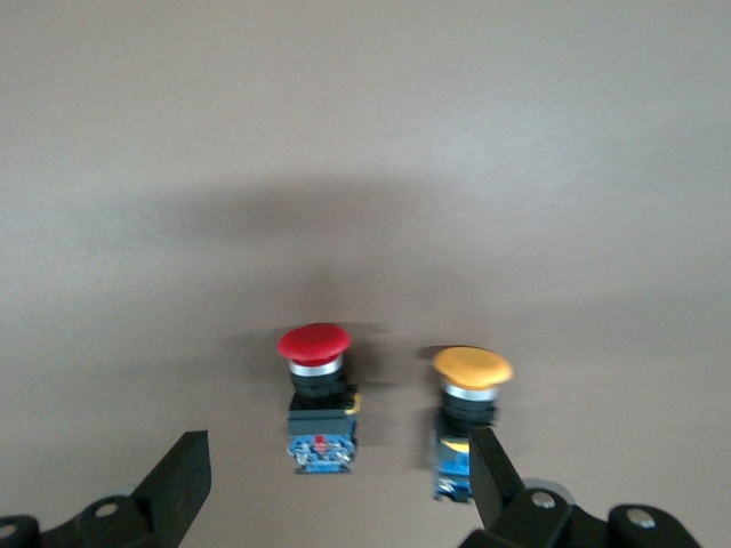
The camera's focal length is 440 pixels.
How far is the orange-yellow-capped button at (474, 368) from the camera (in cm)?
22.3
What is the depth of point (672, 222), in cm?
22.8
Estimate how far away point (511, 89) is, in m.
0.221
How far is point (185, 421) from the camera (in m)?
0.267
